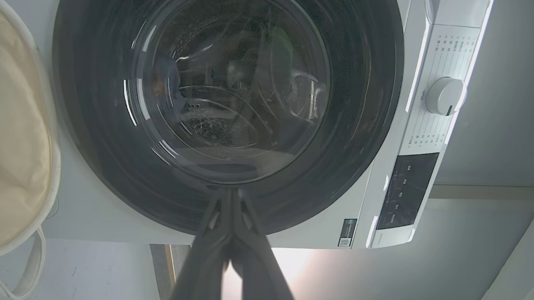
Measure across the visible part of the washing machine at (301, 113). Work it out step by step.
True span ≈ 64.4 cm
Edge pixels: (59, 113), (458, 113)
Span in the image = 458 − 59 = 399 px
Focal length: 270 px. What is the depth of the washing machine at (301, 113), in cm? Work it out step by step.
Distance from the camera = focal length × true span / span in the image = 270 × 64.4 / 399 = 43.6 cm
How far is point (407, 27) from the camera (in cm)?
36.6
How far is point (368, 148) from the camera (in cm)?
40.9
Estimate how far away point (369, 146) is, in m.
0.41
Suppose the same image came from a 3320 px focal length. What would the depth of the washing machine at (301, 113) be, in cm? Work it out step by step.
Distance from the camera = focal length × true span / span in the image = 3320 × 64.4 / 399 = 535.9 cm
